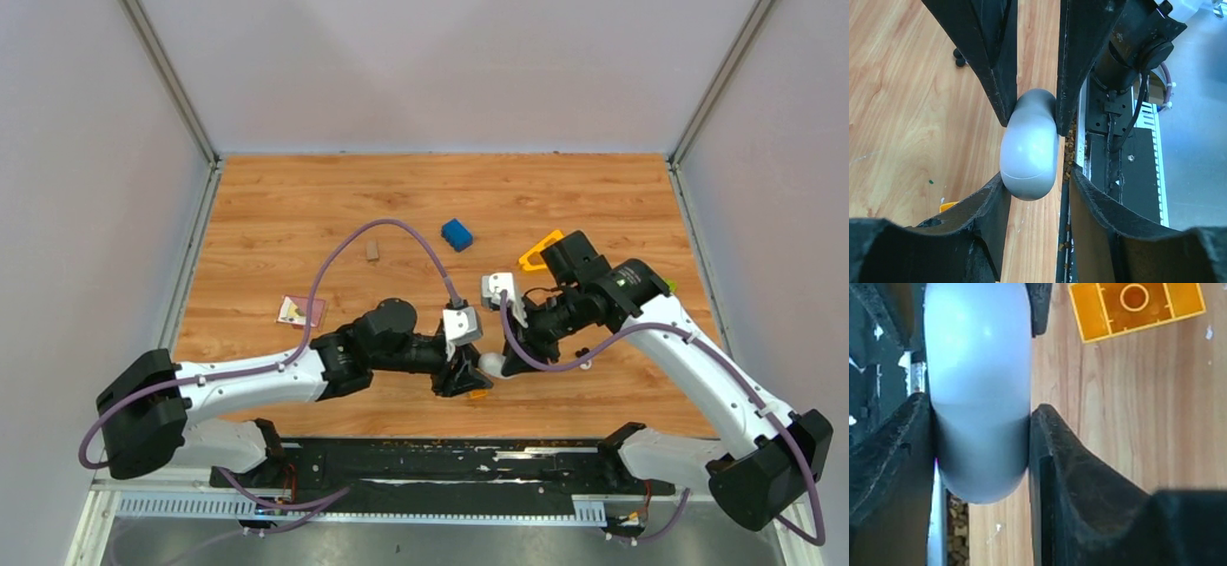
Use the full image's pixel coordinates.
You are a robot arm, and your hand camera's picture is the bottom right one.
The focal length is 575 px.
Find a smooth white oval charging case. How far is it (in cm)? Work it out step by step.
Position in the image: (976, 346)
Opposite edges: (928, 378), (1030, 372)
Size in the image = √((1030 − 928)² + (378 − 372)²) = 102 px
Real size ≈ 2.3 cm
Depth = focal length × real size / size in the image = 575 × 2.3 / 102 = 13.0 cm
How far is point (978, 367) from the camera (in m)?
0.12
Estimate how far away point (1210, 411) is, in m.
0.31
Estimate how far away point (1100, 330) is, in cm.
28.7
